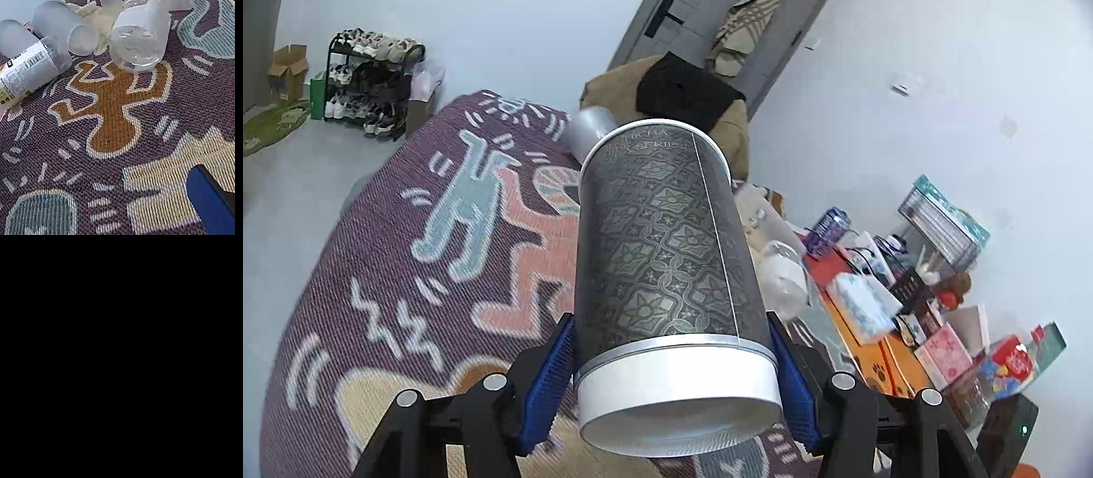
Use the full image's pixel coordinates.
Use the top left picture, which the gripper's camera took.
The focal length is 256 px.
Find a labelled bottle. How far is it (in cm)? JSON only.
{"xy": [27, 71], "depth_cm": 36.1}
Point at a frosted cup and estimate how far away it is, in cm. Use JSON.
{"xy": [65, 26], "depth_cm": 40.3}
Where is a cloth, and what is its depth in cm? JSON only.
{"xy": [230, 133], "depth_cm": 18.7}
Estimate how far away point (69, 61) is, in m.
0.384
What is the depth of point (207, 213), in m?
0.088
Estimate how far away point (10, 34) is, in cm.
49.5
